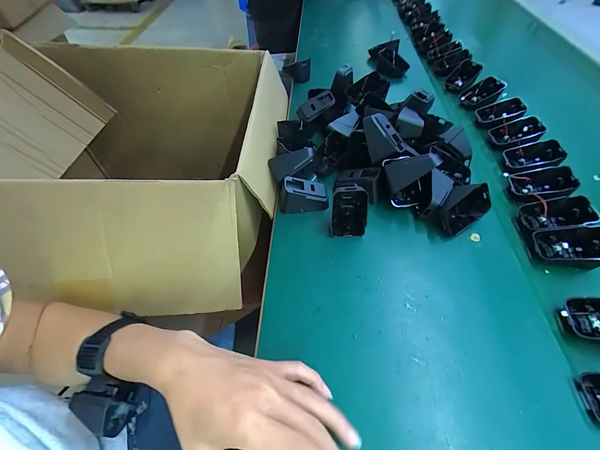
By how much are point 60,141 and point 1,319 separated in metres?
0.445

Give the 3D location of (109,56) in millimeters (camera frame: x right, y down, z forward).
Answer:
(-395, -350, 573)

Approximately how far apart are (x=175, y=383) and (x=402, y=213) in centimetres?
31.9

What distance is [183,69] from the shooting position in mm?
589

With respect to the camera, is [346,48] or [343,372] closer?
[343,372]

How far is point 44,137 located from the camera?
1.754 ft

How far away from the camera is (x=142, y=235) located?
1.118ft

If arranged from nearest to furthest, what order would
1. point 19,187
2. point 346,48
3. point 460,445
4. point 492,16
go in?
point 460,445 → point 19,187 → point 346,48 → point 492,16

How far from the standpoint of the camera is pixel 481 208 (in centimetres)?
35.0

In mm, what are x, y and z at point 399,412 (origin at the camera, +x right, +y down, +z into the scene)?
(89, 167, 246)

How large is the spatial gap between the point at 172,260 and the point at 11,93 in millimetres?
504

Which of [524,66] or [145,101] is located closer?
[145,101]

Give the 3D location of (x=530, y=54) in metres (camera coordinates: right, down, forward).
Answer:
(0.957, -0.707, 1.146)

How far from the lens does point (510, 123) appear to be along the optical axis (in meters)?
0.449

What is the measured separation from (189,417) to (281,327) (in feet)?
0.373

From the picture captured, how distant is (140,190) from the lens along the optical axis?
1.049 feet

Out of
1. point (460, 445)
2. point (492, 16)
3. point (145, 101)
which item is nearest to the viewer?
point (460, 445)

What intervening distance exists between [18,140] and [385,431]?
731 mm

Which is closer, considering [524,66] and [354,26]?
[354,26]

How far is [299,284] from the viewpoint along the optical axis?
327mm

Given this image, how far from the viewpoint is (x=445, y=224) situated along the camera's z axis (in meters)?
0.342

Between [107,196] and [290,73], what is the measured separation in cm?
46.2

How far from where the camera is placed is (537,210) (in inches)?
14.01
